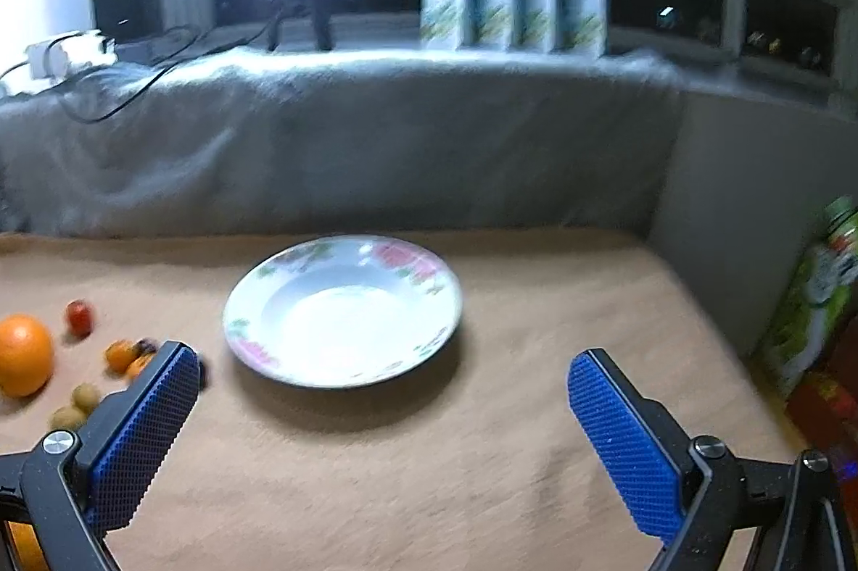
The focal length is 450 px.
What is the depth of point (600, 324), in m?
0.33
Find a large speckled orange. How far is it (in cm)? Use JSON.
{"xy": [20, 348], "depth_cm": 25.9}
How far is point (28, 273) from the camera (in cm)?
41.3
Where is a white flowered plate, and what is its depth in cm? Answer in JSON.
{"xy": [342, 312], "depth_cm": 36.4}
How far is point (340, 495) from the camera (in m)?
0.22
